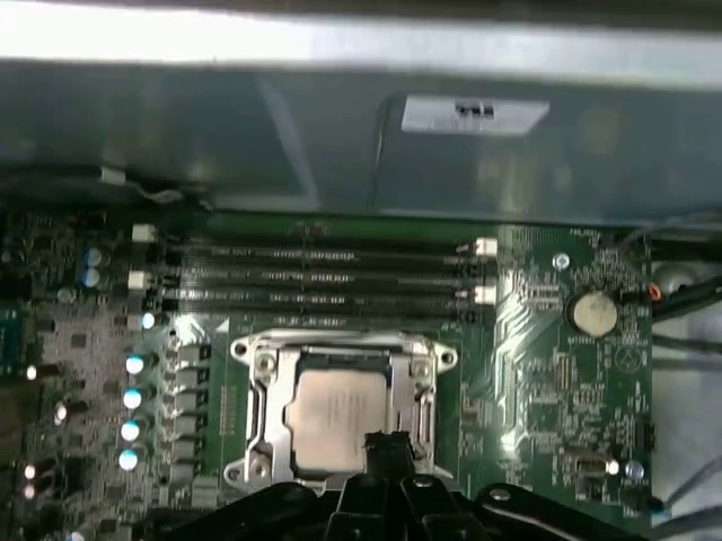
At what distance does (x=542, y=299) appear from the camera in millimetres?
207

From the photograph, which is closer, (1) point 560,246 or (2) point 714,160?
(2) point 714,160

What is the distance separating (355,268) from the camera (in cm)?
20.5

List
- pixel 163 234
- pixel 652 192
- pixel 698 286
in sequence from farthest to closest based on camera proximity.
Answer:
pixel 698 286
pixel 163 234
pixel 652 192

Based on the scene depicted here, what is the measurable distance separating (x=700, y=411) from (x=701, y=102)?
0.20m

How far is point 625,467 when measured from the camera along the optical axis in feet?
0.67

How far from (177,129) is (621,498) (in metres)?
0.23

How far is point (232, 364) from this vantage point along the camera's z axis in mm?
203

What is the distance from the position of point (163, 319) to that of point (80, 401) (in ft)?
0.17

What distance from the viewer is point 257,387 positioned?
0.20 metres

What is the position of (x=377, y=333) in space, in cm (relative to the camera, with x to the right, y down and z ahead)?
(0.8, 2.6, 20.2)

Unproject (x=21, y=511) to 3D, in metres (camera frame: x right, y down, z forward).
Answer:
(-0.148, 0.104, 0.195)

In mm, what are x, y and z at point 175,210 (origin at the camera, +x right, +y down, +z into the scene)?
(-84, -30, 205)

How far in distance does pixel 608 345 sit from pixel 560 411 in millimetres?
38

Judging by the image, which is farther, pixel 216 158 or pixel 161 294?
pixel 161 294

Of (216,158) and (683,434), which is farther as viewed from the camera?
(683,434)

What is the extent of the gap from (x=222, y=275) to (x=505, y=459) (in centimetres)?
15.4

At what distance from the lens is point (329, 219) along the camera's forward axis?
0.21m

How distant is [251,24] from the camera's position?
58 millimetres

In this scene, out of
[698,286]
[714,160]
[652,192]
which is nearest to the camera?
[714,160]

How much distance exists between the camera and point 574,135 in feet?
0.36

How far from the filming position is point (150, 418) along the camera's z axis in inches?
7.92

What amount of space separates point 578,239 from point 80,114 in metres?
0.20
